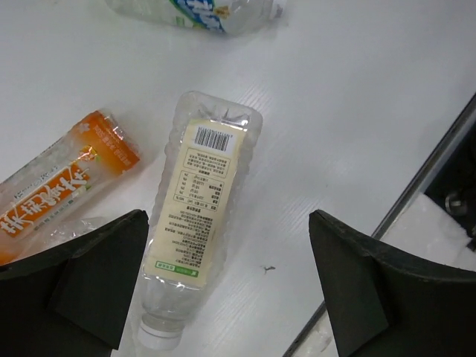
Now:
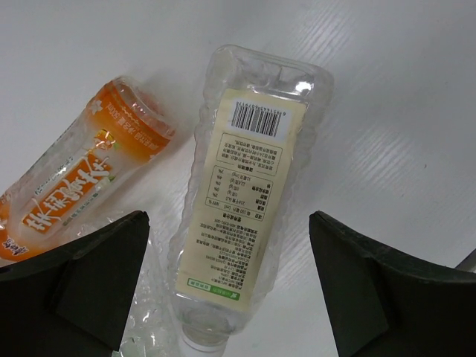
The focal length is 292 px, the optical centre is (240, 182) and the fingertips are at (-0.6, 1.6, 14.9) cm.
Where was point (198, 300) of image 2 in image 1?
[164, 280]
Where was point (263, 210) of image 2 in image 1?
[217, 203]
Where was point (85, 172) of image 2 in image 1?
[66, 180]
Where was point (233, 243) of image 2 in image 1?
[194, 229]
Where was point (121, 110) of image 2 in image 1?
[106, 131]
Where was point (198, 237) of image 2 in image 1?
[166, 226]
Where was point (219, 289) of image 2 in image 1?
[182, 269]
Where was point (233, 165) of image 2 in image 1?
[195, 170]
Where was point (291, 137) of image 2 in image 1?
[236, 152]
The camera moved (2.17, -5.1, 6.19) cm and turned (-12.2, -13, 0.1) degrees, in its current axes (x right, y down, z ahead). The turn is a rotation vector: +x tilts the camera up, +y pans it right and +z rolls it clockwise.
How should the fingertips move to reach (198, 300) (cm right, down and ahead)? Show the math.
Same point in image 1: (164, 280)
Lens distortion: small
Corrected for the turn = (164, 280) rotated by (12.2, 13, -0.1) degrees = (234, 212)
Disparity in y = 212 - 300 = -88 px
Pixels from centre = 212 - 182 = 30 px
Depth = (focal length * move down - pixels from centre * move ahead) / disparity = (292 * (-5.1) - 30 * 6.19) / (-88) = (-1489.2 - 185.7) / (-88) = -1674.9 / (-88) = 19.0 cm
Right of the camera = (x - centre x) * depth / focal length = (198 - 240) * 19.0 / 292 = -2.7 cm
Down from the camera = (y - centre y) * depth / focal length = (300 - 182) * 19.0 / 292 = 7.7 cm
Offset = (right, down, depth) - fingertips = (-2.7, 7.7, 19.0) - (-0.6, 1.6, 14.9) = (-2.1, 6.1, 4.1) cm
If I closed now, would that point be between the fingertips? no
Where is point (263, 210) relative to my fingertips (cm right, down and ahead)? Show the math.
Same point in image 1: (217, 203)
Lens distortion: small
Corrected for the turn = (217, 203) rotated by (12.2, 13, -0.1) degrees = (284, 140)
Disparity in y = 140 - 210 = -70 px
Pixels from centre = 140 - 182 = -42 px
Depth = (focal length * move down - pixels from centre * move ahead) / disparity = (292 * (-5.1) - (-42) * 6.19) / (-70) = (-1489.2 - (-259.98)) / (-70) = -1229.22 / (-70) = 17.6 cm
Right of the camera = (x - centre x) * depth / focal length = (263 - 240) * 17.6 / 292 = 1.4 cm
Down from the camera = (y - centre y) * depth / focal length = (210 - 182) * 17.6 / 292 = 1.7 cm
Offset = (right, down, depth) - fingertips = (1.4, 1.7, 17.6) - (-0.6, 1.6, 14.9) = (2.0, 0.1, 2.7) cm
If I closed now, would that point be between the fingertips? no
